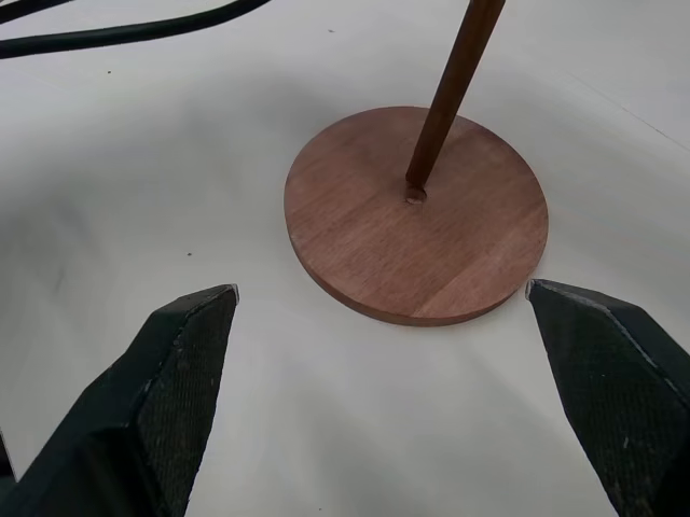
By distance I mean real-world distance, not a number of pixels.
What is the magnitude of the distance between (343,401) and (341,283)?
0.168 feet

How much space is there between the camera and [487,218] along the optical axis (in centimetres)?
21.5

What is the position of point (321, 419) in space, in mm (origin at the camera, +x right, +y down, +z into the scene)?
(-7, 64, 168)

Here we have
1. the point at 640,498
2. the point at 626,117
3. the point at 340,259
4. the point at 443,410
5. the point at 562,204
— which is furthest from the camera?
the point at 626,117

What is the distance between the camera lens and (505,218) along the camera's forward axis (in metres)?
0.215

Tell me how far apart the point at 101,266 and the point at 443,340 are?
6.64 inches

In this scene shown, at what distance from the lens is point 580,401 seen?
0.260ft

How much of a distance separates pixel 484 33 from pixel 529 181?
10.5 cm

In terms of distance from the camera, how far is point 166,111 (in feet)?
0.866

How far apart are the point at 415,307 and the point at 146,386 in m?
0.142

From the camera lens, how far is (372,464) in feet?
0.520

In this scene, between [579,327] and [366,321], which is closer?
[579,327]

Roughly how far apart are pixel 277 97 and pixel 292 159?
5.5 centimetres

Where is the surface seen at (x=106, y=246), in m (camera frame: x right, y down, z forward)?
(-0.119, -0.006, 0.215)

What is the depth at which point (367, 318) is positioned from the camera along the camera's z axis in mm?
196

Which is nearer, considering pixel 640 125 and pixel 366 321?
pixel 366 321

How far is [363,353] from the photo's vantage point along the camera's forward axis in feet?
0.613

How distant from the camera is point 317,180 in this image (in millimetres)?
225

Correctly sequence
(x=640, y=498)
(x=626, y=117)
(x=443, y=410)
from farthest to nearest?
(x=626, y=117) > (x=443, y=410) > (x=640, y=498)

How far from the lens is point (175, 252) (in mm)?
214

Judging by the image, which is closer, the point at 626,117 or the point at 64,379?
the point at 64,379

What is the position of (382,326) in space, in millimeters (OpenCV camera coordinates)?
(19, 31, 194)
